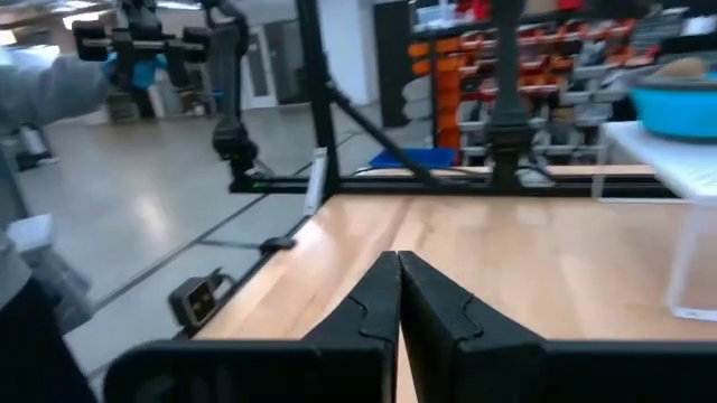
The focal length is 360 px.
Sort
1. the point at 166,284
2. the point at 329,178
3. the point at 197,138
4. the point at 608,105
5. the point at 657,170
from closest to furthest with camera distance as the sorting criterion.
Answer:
the point at 657,170
the point at 329,178
the point at 608,105
the point at 166,284
the point at 197,138

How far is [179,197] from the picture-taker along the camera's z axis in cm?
351.3

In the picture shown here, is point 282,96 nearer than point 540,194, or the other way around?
point 540,194

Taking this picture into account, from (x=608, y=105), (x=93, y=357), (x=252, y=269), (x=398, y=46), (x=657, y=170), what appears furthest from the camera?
(x=398, y=46)

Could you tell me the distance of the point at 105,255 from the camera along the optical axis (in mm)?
2518

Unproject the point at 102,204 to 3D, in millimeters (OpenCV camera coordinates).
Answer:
(-2555, 2, 3554)

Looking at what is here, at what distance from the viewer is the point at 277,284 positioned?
19.95 inches

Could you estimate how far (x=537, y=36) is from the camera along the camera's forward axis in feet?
6.566

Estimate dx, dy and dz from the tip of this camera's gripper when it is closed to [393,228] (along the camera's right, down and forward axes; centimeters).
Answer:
(4.8, 2.4, 51.3)

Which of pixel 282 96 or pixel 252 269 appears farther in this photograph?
pixel 282 96

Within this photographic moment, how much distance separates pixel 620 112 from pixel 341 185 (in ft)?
6.398

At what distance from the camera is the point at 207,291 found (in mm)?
446

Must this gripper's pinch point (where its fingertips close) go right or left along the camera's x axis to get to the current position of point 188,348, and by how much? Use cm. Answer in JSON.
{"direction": "left", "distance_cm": 2.7}

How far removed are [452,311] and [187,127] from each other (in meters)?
6.415

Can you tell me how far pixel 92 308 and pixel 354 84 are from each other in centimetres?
458.0

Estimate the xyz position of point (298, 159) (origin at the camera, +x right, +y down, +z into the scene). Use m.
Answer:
(-0.632, -0.459, 3.725)

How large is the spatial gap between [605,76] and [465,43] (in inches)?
33.06

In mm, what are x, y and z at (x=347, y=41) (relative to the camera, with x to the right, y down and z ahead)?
(-168, -2248, 4994)

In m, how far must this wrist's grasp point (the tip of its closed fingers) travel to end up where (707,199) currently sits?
0.364

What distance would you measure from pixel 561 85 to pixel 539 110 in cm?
17.5

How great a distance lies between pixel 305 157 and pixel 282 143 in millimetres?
732

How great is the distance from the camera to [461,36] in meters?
2.321

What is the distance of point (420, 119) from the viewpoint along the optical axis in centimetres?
279.9

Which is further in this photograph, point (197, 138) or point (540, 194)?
point (197, 138)

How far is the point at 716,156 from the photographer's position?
0.395 m

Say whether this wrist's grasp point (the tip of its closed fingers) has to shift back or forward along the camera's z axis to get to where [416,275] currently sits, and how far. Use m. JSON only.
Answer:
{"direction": "back", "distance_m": 0.023}

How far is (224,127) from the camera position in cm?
81.6
